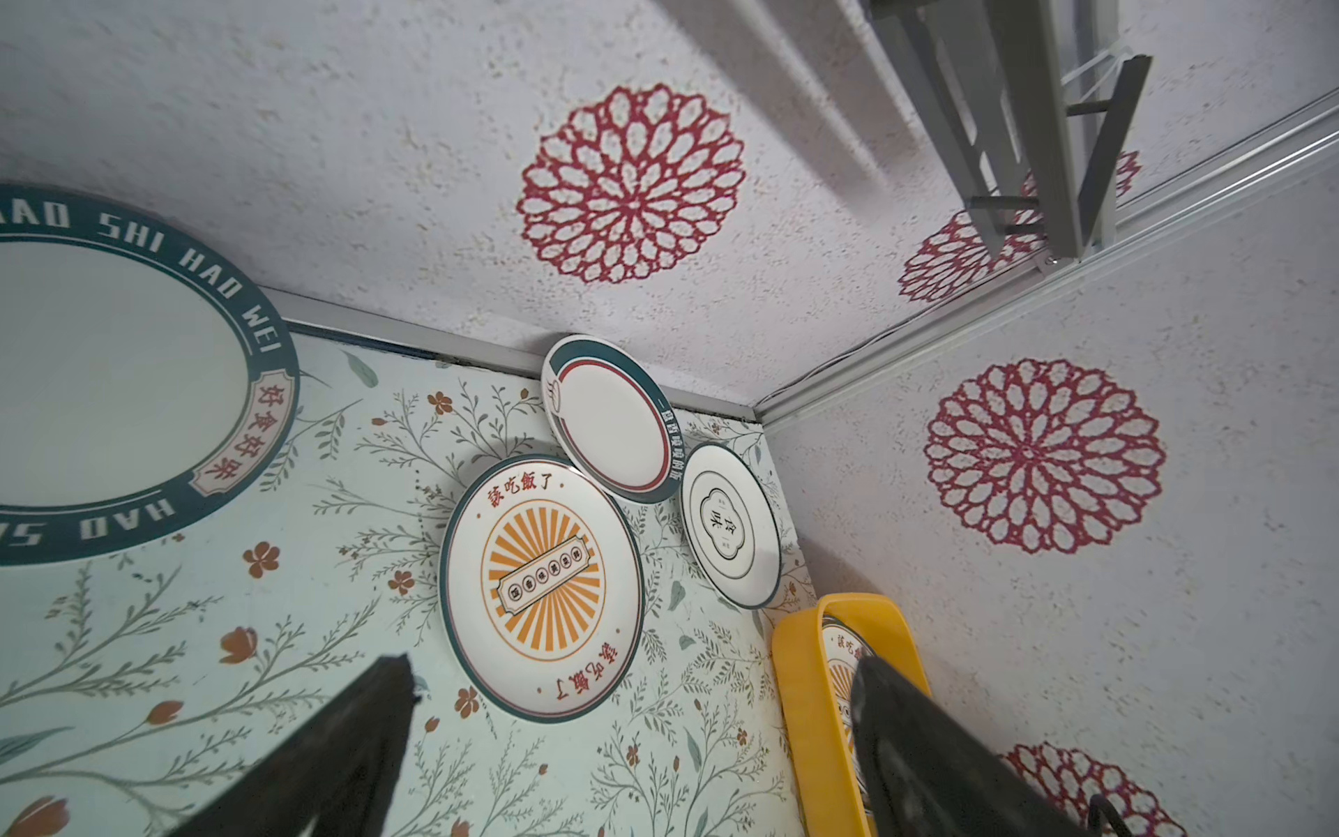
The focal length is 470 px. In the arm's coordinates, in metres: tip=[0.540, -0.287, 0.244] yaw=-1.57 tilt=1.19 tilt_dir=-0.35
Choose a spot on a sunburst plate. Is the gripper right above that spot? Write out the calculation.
Sunburst plate: at (539, 586)
Going straight down, the gripper lands at: (320, 729)
Error right in the picture ≈ 0.118 m
Error up in the picture ≈ 0.088 m
Picture right, in the arm's axes = (cos(yaw), sin(yaw)) = (cos(-1.57), sin(-1.57)) = (0.001, -1.000)
Picture up, in the arm's axes = (-sin(yaw), cos(yaw)) = (1.000, 0.001)
Move = error right × picture right + error up × picture up = 0.118 × (0.001, -1.000) + 0.088 × (1.000, 0.001) = (0.088, -0.118) m
Goal = tip + move = (0.540, -0.287) + (0.088, -0.118) = (0.628, -0.405) m
Distance to move = √(0.088² + (-0.118)²) = 0.147 m
Lined up (within 0.02 m)? 0.147 ≥ 0.02, so no
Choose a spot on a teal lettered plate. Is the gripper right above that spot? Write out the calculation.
Teal lettered plate: at (123, 377)
Going straight down, the gripper lands at: (320, 729)
Error right in the picture ≈ -0.140 m
Error up in the picture ≈ 0.142 m
Picture right, in the arm's axes = (cos(yaw), sin(yaw)) = (cos(-1.57), sin(-1.57)) = (0.001, -1.000)
Picture up, in the arm's axes = (-sin(yaw), cos(yaw)) = (1.000, 0.001)
Move = error right × picture right + error up × picture up = -0.140 × (0.001, -1.000) + 0.142 × (1.000, 0.001) = (0.142, 0.140) m
Goal = tip + move = (0.540, -0.287) + (0.142, 0.140) = (0.682, -0.147) m
Distance to move = √(0.142² + 0.140²) = 0.199 m
Lined up (within 0.02 m)? 0.199 ≥ 0.02, so no
